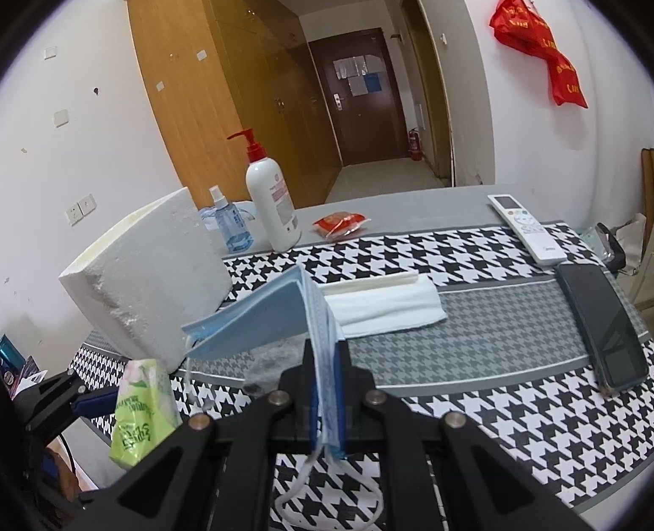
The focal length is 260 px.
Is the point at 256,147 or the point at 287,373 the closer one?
the point at 287,373

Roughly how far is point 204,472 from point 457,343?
8.26 inches

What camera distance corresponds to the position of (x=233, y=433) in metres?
0.063

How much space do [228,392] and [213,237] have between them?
0.433 meters

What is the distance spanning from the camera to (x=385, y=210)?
43.5 cm

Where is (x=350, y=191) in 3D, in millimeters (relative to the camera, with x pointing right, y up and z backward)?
(252, 803, -2736)

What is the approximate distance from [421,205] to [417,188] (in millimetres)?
2242

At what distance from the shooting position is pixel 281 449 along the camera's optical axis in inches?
2.46

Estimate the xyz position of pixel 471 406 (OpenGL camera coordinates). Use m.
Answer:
(0.107, -0.102, -0.148)

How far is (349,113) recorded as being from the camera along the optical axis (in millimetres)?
3235

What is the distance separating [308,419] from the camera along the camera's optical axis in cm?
6.8

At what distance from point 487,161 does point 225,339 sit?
1436mm

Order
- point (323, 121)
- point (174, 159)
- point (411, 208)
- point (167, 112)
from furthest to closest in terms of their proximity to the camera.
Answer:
point (323, 121)
point (174, 159)
point (167, 112)
point (411, 208)

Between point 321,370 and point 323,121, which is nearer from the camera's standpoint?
point 321,370

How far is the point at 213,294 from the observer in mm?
321

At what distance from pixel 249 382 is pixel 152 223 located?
0.195m

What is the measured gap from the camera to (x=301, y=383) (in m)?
0.083

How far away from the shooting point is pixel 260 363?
219 millimetres

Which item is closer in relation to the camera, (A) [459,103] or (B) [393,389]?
(B) [393,389]

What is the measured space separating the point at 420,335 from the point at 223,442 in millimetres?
194

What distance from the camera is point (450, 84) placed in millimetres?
1284

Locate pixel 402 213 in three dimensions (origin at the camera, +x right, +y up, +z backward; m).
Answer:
(0.124, 0.087, -0.412)

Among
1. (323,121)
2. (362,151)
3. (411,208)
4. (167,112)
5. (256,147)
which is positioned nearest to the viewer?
(256,147)
